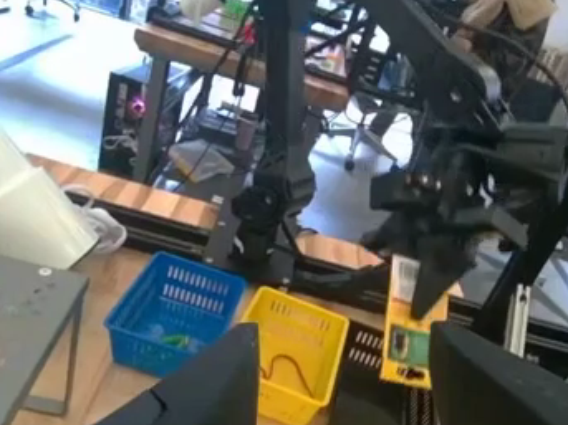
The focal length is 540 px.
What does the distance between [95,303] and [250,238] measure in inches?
8.43

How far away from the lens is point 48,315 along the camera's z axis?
370mm

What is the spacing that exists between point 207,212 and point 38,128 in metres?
2.419

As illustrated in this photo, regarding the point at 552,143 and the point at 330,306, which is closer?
the point at 552,143

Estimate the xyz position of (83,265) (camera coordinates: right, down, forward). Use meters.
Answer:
(-0.251, 0.068, 0.678)

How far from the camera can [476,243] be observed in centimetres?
49.0

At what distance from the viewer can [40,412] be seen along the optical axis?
473mm

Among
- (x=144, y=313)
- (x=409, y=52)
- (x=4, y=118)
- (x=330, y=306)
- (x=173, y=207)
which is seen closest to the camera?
(x=409, y=52)

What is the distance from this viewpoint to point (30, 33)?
4.356 metres

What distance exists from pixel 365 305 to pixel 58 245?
1.379 ft

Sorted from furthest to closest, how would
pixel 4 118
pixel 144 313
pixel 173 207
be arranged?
pixel 4 118, pixel 173 207, pixel 144 313

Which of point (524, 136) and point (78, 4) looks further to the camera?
point (78, 4)

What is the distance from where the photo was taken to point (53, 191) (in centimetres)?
54.7

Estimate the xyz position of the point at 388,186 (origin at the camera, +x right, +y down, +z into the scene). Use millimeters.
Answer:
(100, -25, 513)

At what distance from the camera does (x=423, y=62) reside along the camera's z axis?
21.59 inches

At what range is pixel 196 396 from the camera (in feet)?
0.234

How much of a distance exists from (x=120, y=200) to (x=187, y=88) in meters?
2.018

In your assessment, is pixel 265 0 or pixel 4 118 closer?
pixel 265 0

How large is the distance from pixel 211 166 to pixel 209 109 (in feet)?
2.352

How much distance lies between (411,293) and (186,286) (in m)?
0.279

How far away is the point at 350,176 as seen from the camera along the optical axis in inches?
136.29

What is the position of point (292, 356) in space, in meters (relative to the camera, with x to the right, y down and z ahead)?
(0.010, 0.171, 0.625)

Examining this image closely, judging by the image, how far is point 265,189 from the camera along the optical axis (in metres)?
0.682
